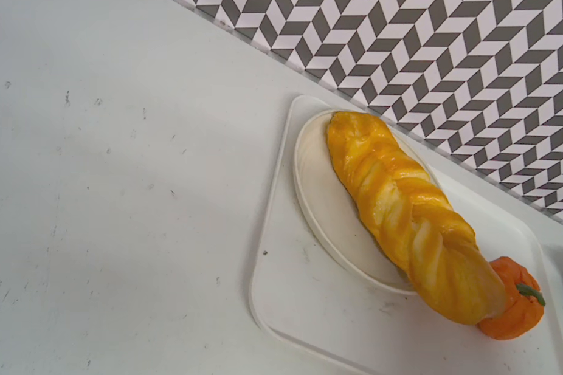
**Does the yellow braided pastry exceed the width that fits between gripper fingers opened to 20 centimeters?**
no

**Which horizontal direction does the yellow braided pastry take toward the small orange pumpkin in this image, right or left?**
right

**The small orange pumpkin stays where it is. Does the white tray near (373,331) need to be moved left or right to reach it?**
right

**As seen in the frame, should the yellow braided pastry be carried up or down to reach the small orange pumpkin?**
down

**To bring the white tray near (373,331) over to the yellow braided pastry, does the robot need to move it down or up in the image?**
up

